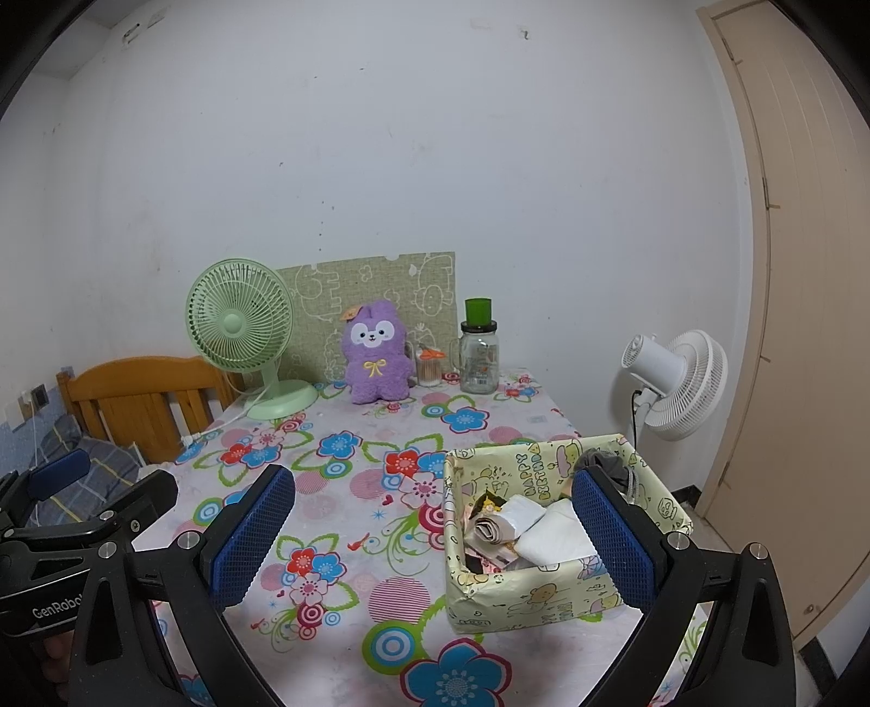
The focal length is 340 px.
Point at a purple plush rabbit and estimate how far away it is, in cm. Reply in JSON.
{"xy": [376, 354], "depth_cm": 65.8}
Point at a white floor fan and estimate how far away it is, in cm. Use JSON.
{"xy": [675, 376], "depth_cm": 63.7}
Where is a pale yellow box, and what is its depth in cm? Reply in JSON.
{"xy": [544, 599], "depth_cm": 18.3}
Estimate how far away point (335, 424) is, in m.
0.591
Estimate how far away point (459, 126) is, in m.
0.609
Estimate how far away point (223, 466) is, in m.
0.458
